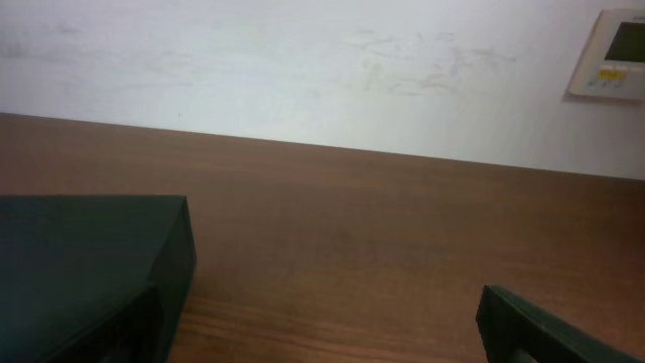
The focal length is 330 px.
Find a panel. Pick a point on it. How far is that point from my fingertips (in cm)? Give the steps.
Where the fingertips would meet: pixel (318, 300), depth ≈ 9.5 cm
Panel: pixel (615, 50), depth ≈ 48.8 cm
Ahead = object depth − fingertip depth = 48.8 − 9.5 = 39.3 cm
Right of the fingertips ≈ 44.5 cm
Down from the fingertips ≈ -22.9 cm
Distance = √(ahead² + right² + down²) = √(39.3² + 44.5² + (-22.9)²) = 63.6 cm
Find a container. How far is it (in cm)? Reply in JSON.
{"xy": [82, 253], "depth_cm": 22.4}
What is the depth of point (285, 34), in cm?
55.2
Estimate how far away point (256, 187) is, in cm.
48.3
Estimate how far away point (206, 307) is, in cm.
29.2
